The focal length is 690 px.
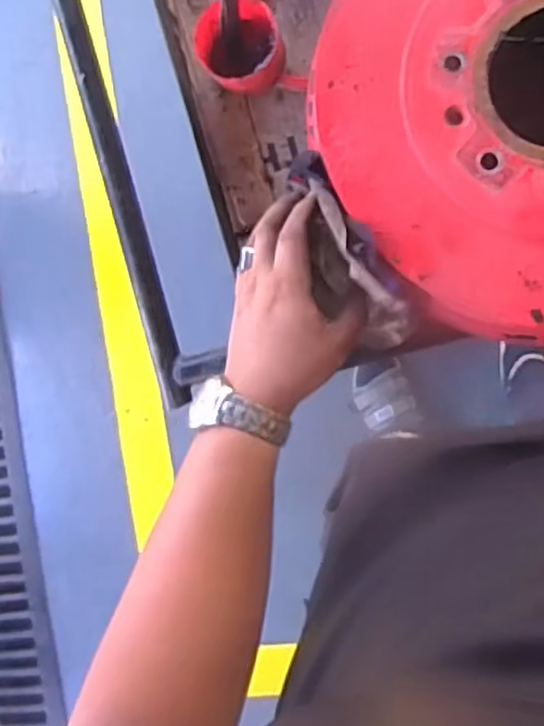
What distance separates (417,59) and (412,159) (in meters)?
0.07

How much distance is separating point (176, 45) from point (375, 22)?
18.5cm

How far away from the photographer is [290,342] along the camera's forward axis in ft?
1.54

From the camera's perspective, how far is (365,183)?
45.2cm

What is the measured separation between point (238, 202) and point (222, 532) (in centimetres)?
26.8

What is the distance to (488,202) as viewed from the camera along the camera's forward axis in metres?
0.43

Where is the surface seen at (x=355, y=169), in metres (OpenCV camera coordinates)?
(0.057, -0.133, 0.453)

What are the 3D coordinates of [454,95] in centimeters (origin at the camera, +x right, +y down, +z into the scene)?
(12.0, -17.7, 43.2)

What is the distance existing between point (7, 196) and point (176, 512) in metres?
1.26

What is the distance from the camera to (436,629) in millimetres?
321

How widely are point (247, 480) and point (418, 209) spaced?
21.4cm

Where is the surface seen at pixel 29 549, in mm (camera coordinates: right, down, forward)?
(-547, 408, 1618)

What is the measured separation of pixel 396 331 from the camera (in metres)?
0.53

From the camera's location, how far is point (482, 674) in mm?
284

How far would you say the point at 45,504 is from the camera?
5.270ft

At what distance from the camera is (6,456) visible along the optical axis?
158.7cm

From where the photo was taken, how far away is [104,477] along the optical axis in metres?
1.69
